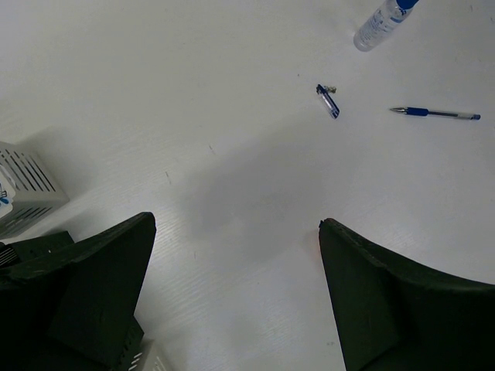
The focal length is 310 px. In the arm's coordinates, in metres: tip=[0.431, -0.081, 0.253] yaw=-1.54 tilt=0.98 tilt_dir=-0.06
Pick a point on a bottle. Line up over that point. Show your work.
Bottle: pixel (379, 18)
Where the gripper would land: (219, 217)
Error right in the picture ~ 0.184 m
Error up in the picture ~ 0.235 m
Picture right, in the arm's axes = (cos(yaw), sin(yaw)) = (cos(-1.54), sin(-1.54)) = (0.031, -1.000)
Picture up, in the arm's axes = (-sin(yaw), cos(yaw)) = (1.000, 0.031)
Move = error right * picture right + error up * picture up = 0.184 * (0.031, -1.000) + 0.235 * (1.000, 0.031) = (0.241, -0.177) m
New position = tip + move = (0.431, -0.081) + (0.241, -0.177) = (0.672, -0.258) m
Length of the move = sqrt(0.241**2 + (-0.177)**2) = 0.299 m
Lined up before moving (within 0.02 m)? 0.299 >= 0.02, so no
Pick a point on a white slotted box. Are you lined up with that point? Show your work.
White slotted box: pixel (23, 186)
Where the gripper would land: (219, 217)
Error right in the picture ~ -0.189 m
Error up in the picture ~ 0.029 m
Picture right, in the arm's axes = (cos(yaw), sin(yaw)) = (cos(-1.54), sin(-1.54)) = (0.031, -1.000)
Picture up, in the arm's axes = (-sin(yaw), cos(yaw)) = (1.000, 0.031)
Move = error right * picture right + error up * picture up = -0.189 * (0.031, -1.000) + 0.029 * (1.000, 0.031) = (0.023, 0.190) m
New position = tip + move = (0.431, -0.081) + (0.023, 0.190) = (0.454, 0.109) m
Length of the move = sqrt(0.023**2 + 0.190**2) = 0.191 m
Lined up (within 0.02 m)? 0.191 >= 0.02, so no
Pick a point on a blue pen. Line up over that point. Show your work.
Blue pen: pixel (435, 114)
Where the gripper would land: (219, 217)
Error right in the picture ~ 0.300 m
Error up in the picture ~ 0.145 m
Picture right, in the arm's axes = (cos(yaw), sin(yaw)) = (cos(-1.54), sin(-1.54)) = (0.031, -1.000)
Picture up, in the arm's axes = (-sin(yaw), cos(yaw)) = (1.000, 0.031)
Move = error right * picture right + error up * picture up = 0.300 * (0.031, -1.000) + 0.145 * (1.000, 0.031) = (0.154, -0.296) m
New position = tip + move = (0.431, -0.081) + (0.154, -0.296) = (0.585, -0.377) m
Length of the move = sqrt(0.154**2 + (-0.296)**2) = 0.334 m
Lined up before moving (within 0.02 m)? 0.334 >= 0.02, so no
